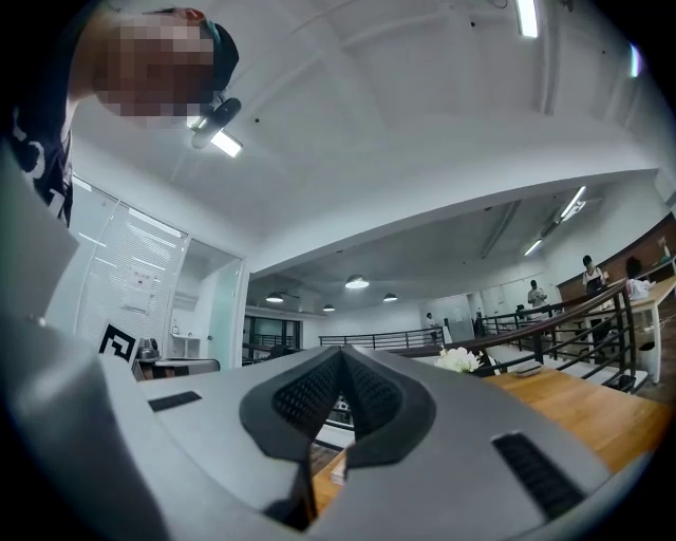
Question: What distance separates point 394,246 from the camera? [feet] Number only.
Answer: 12.6

Question: Say which is nearer to the lens: point 368,135 or the flowers at 462,359.
Answer: flowers at 462,359

Question: Point 406,342 or point 260,199: which one is nearer the camera?
Answer: point 260,199

Question: Depth reading at point 318,211? [feet] Number only.
Answer: 7.2

Question: Point 367,232 — depth? [feet] Number only.
Answer: 5.5

Question: How far into the scene is point 258,370, counting from the camera? [feet] Number only.
Answer: 0.2

Question: Could you tell me how far apart the flowers at 462,359 and point 368,135 really are? [feet] Number only.
Answer: 9.0

